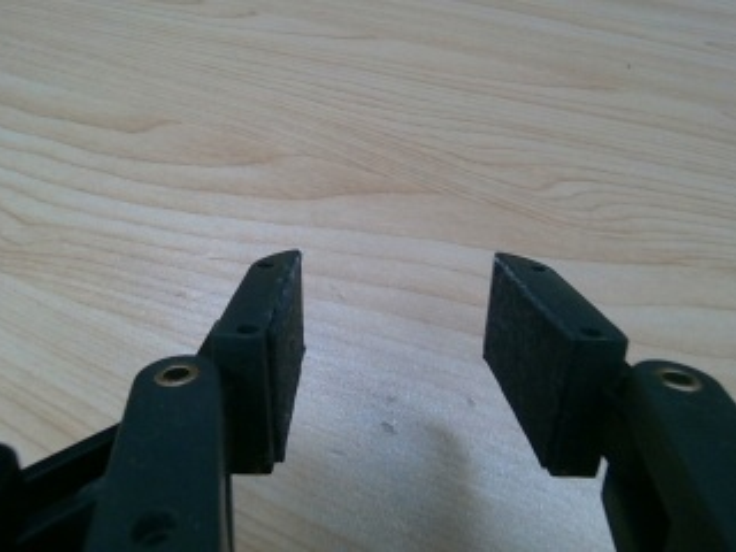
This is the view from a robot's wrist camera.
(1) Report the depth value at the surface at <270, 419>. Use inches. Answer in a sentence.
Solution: The surface at <270, 419> sits 3.0 inches from the camera.
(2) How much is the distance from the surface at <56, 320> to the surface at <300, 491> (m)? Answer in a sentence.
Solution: The distance separating the surface at <56, 320> and the surface at <300, 491> is roughly 0.085 metres.
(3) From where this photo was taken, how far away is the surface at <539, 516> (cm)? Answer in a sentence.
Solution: Relative to the camera, the surface at <539, 516> sits at a depth of 11.4 centimetres.
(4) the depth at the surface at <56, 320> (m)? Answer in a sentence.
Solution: From the viewpoint of this photo, the surface at <56, 320> is 0.139 metres away.
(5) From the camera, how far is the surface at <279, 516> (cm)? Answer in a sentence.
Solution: The surface at <279, 516> appears at a camera distance of 11.1 centimetres.
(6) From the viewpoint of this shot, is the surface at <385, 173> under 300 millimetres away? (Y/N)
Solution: Y
